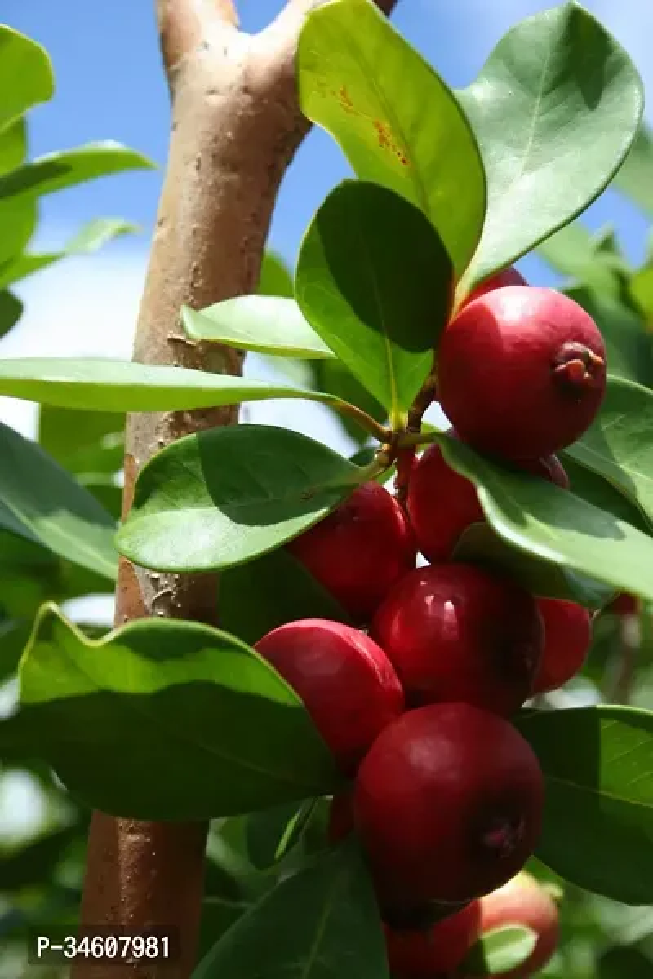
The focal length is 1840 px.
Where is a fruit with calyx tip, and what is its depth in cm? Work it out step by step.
Pixel: (448, 805)
Endpoints: (405, 903), (487, 713)
Apparent span = √((487 - 405)² + (903 - 713)²) = 207 px
Real span ≈ 3.2 cm
Distance from the camera = focal length × real span / apparent span = 1840 × 3.2 / 207 = 28.4 cm
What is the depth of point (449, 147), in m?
0.30
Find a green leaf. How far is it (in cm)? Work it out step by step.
Pixel: (374, 289)
Endpoints: (351, 181), (400, 423)
Apparent span = √((400 - 351)² + (423 - 181)²) = 247 px
Real span ≈ 4.0 cm
Distance from the camera = focal length × real span / apparent span = 1840 × 4.0 / 247 = 29.8 cm
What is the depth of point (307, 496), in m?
0.30
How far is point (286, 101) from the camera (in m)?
0.39
